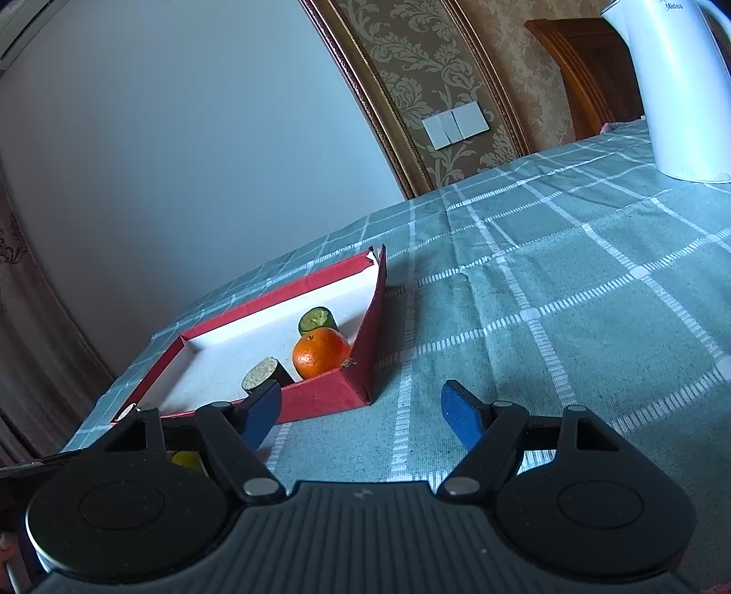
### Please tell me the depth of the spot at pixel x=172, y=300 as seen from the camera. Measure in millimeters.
989

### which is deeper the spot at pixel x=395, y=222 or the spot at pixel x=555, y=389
spot at pixel x=395, y=222

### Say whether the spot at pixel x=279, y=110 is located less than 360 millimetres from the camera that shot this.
no

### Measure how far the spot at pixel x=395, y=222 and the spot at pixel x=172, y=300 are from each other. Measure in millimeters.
807

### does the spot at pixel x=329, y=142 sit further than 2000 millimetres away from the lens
no

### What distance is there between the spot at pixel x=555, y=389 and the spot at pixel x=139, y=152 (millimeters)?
1137

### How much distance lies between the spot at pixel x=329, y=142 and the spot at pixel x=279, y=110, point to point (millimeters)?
170

